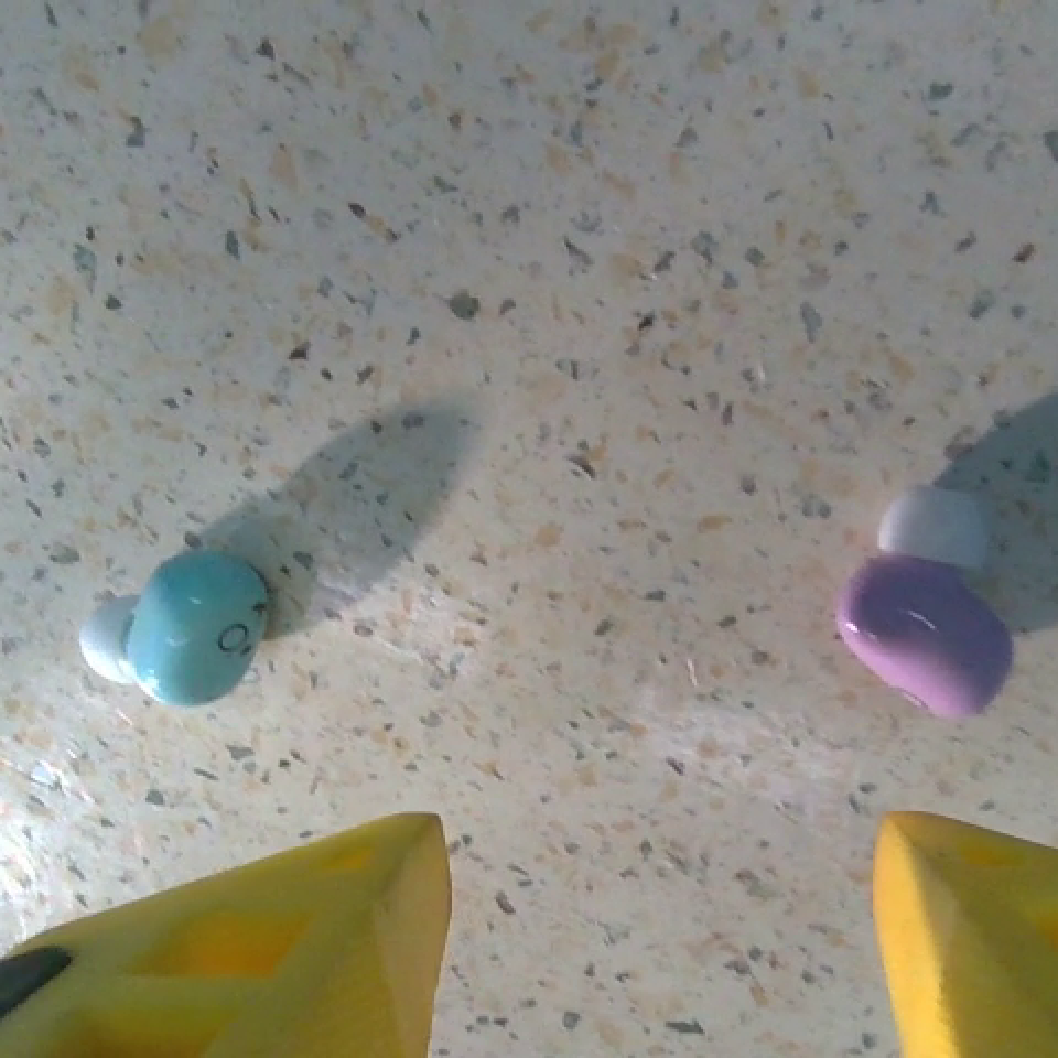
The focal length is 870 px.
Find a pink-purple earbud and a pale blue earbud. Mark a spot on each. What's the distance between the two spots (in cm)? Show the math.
Pink-purple earbud: pixel (926, 631), depth ≈ 10.2 cm
Pale blue earbud: pixel (186, 629), depth ≈ 10.7 cm
Difference in the image plane ≈ 9.1 cm
Depth difference = 10.7 − 10.2 = 0.5 cm
Straight-line distance = √(difference in the image plane² + depth difference²) = √(9.1² + 0.5²) = 9.1 cm
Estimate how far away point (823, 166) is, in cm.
9.7
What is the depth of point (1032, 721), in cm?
11.1
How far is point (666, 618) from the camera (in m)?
0.114
